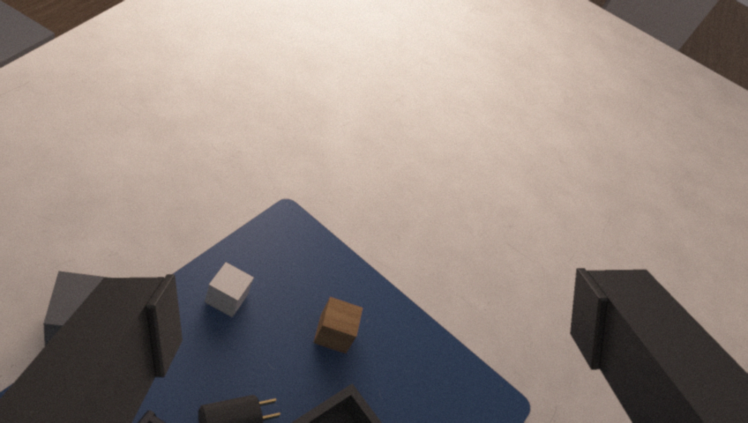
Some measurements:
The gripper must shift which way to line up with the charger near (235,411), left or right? Left
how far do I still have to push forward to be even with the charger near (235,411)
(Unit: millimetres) 330 millimetres
